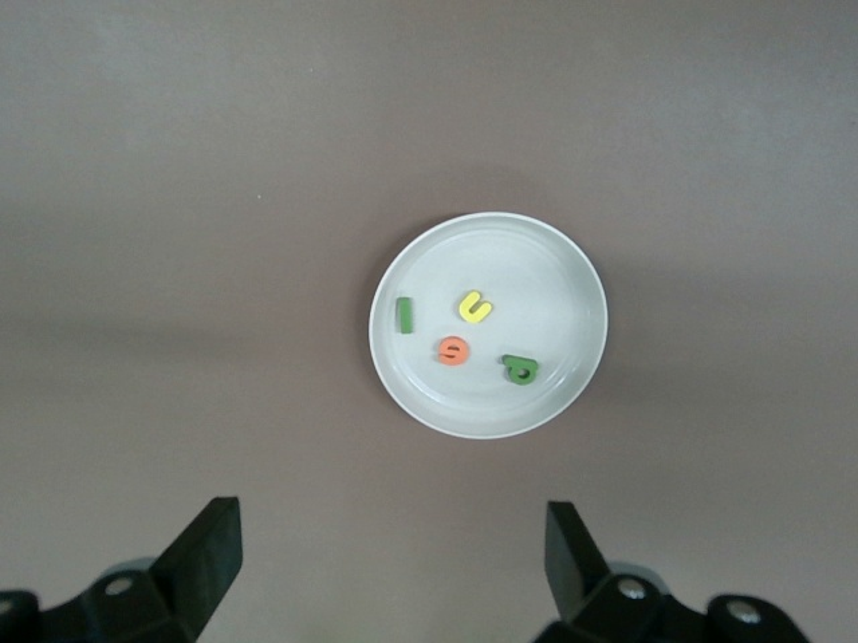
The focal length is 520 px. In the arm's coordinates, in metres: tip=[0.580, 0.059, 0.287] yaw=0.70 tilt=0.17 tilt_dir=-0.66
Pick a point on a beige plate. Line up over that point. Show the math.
Beige plate: pixel (536, 281)
Where the gripper would land: (403, 300)
Offset right in the picture ≈ 0.113 m
Offset up in the picture ≈ 0.013 m
Picture right, in the arm's axes = (cos(yaw), sin(yaw)) = (cos(0.70), sin(0.70)) = (0.765, 0.644)
Picture up, in the arm's axes = (-sin(yaw), cos(yaw)) = (-0.644, 0.765)
Move = offset right · picture right + offset up · picture up = 0.113 · (0.765, 0.644) + 0.013 · (-0.644, 0.765) = (0.078, 0.083) m
Target = tip + move = (0.580, 0.059) + (0.078, 0.083) = (0.658, 0.142) m
Length of the move = √(0.078² + 0.083²) = 0.114 m
Already lined up (within 0.02 m)? 0.114 ≥ 0.02, so no
